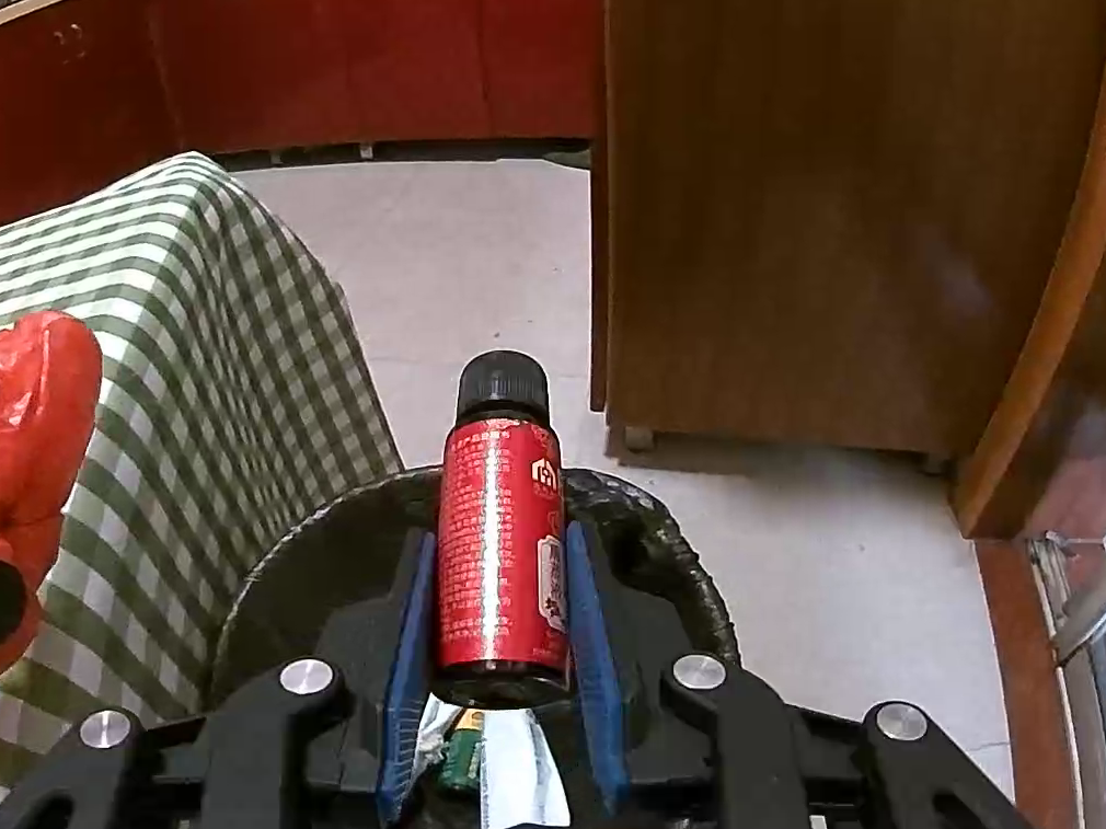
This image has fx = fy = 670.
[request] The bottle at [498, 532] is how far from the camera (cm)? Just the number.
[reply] 11.1
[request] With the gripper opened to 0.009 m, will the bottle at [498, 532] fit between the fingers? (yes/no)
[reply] no
